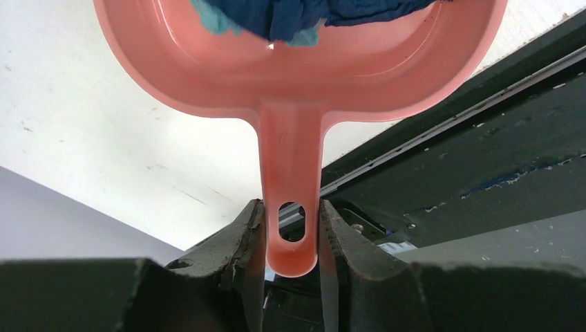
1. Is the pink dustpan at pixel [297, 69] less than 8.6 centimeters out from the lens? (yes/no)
no
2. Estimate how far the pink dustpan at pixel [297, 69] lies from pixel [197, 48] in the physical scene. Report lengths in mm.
44 millimeters
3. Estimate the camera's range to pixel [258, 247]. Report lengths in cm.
10.0 centimeters
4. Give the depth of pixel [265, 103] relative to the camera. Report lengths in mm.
115 millimeters
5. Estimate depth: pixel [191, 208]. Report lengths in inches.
15.6 inches
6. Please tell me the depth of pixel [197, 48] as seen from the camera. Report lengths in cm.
12.8 centimeters
